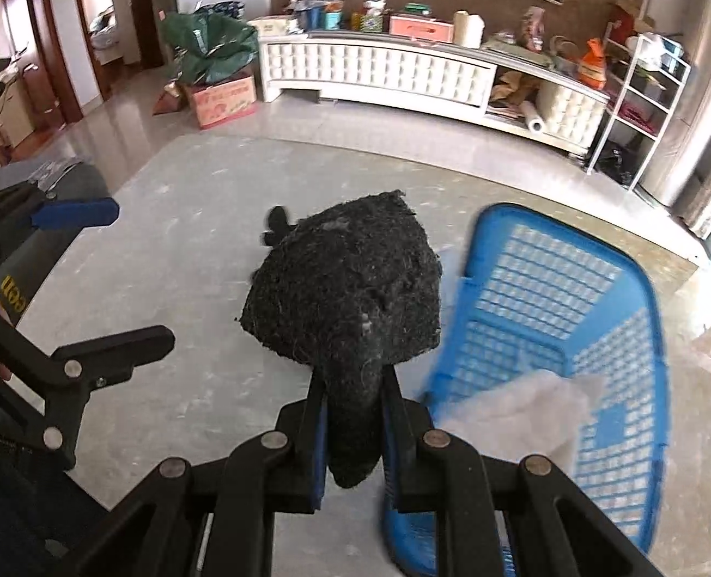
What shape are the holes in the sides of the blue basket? They are small and roughly rectangular, arranged in a grid.
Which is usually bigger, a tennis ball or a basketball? A basketball is usually bigger than a tennis ball.
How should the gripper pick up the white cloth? Pinch a fold and lift gently
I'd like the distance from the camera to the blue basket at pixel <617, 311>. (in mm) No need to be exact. 223 mm
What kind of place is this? A room in a home
